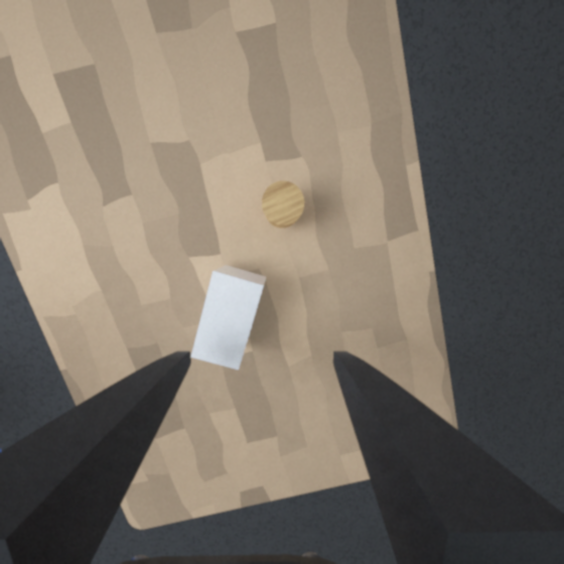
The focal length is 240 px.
> What two moves in the plane at right angles to the fingers would put the TCP in line with the block at (228,316)? No need to be exact. Say it as you would aloud.
twenty-seven millimetres to the left and twenty-one millimetres up
> wrist cam: the cylinder at (282,203) above or below the jaws' center line, how far
No need to be exact. Say it as you would aloud.
one hundred three millimetres up
> from the fingertips, is the spot at pixel (214,389) under 200 millimetres away
yes
> Would moving the gripper 10 millimetres in its pointing direction leave it still before the block at (228,316)?
yes
> Tool tip moves 10 millimetres along its heading. Still short of the cylinder at (282,203) afterwards?
yes
> gripper has to go right for the cylinder at (282,203)?
yes
> how much further does the gripper need to advance to be level with the spot at pixel (13,119)
No need to be exact. Say it as you would aloud.
seventy-five millimetres
> Could you work out the full three-part move from my fingertips to the spot at pixel (7,20)? No need to be exact. Say it as you would aloud.
one hundred ninety-seven millimetres to the left, two hundred forty-three millimetres up and seventy-eight millimetres forward
